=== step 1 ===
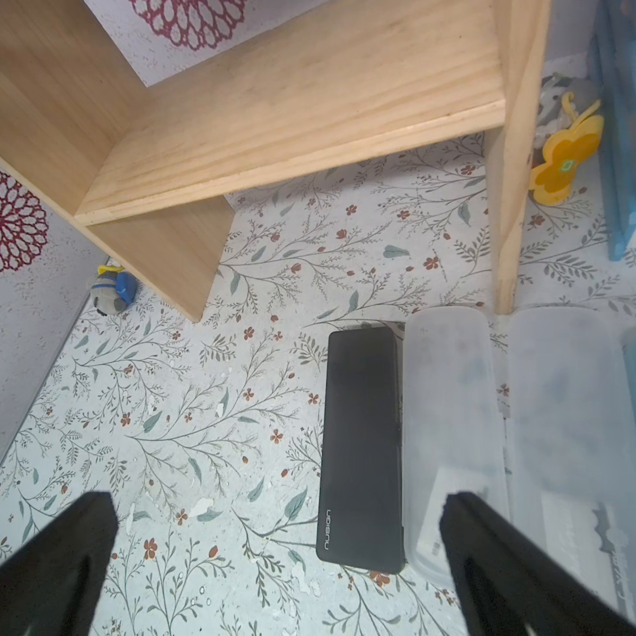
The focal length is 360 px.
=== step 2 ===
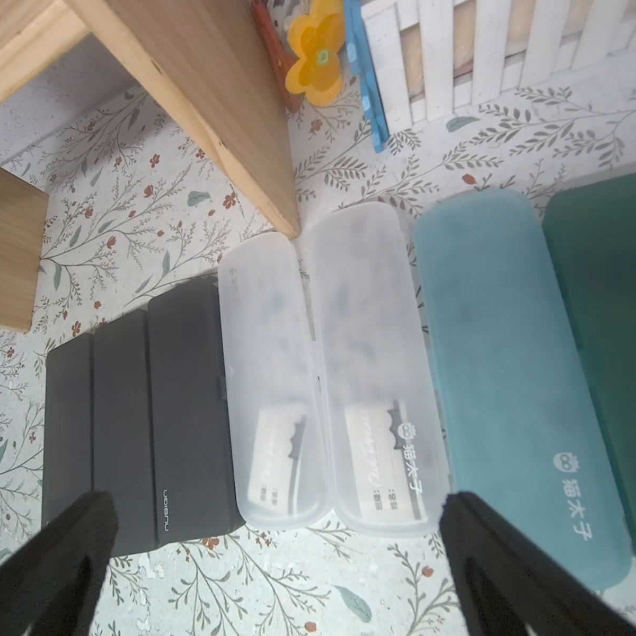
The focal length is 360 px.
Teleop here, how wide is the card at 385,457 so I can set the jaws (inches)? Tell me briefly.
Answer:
Maybe 1.6 inches.
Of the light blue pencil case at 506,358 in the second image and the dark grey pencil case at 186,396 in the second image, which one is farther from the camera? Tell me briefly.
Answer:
The dark grey pencil case.
